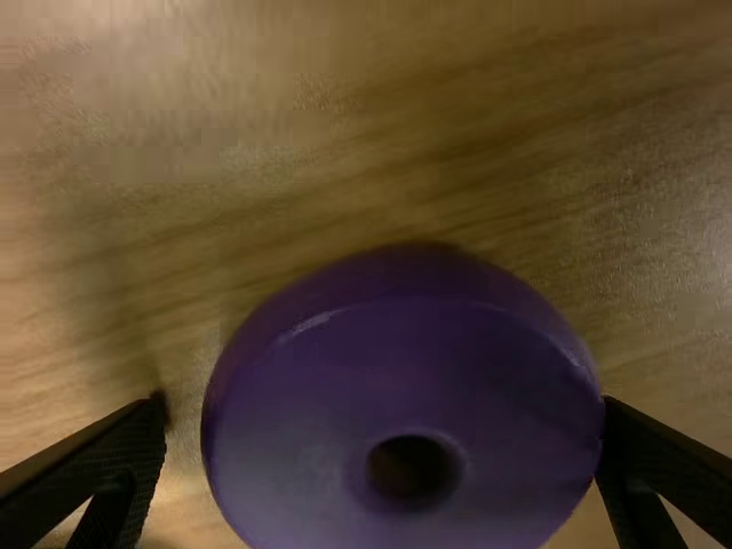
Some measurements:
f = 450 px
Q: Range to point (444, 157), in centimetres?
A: It's about 7.9 cm away.
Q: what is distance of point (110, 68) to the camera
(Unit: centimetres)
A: Approximately 7.0 cm.
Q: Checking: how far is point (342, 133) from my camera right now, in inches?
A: Looks like 3.0 in.
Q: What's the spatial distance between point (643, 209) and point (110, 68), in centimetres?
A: Estimated: 9.7 cm.
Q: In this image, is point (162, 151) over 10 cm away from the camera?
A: no
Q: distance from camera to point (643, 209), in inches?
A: 3.3 in or so.
